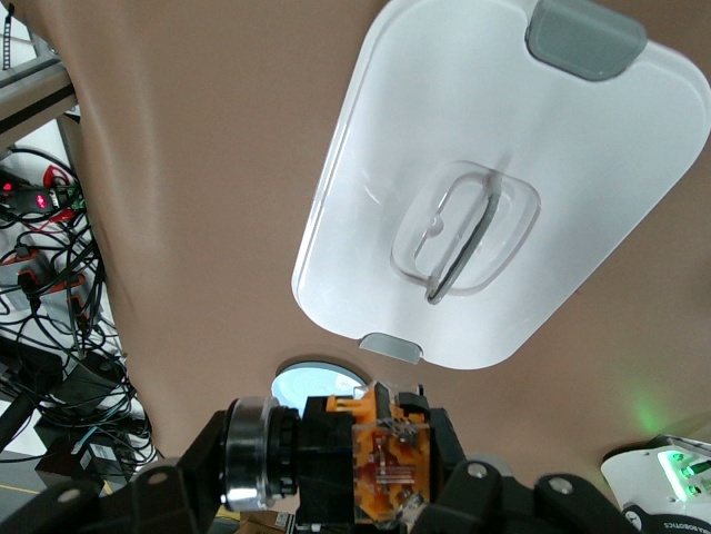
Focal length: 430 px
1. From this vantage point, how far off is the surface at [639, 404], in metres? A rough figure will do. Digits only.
0.71
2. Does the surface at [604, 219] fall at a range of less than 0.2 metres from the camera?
No
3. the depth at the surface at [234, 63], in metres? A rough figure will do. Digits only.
0.43
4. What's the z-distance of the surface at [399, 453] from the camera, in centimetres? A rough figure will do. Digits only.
13
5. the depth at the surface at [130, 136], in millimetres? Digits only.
494
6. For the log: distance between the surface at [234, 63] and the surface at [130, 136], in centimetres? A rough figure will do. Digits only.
16
